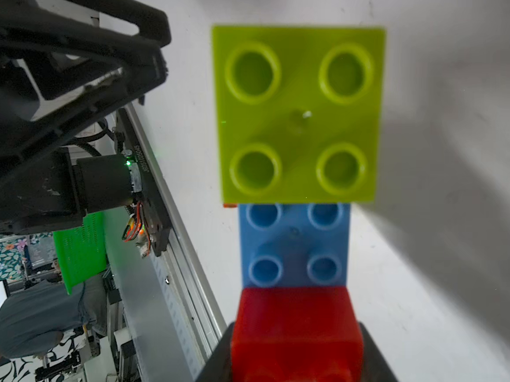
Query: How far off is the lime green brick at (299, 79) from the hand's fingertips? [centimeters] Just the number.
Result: 7.7
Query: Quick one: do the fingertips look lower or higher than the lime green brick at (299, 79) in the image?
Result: lower
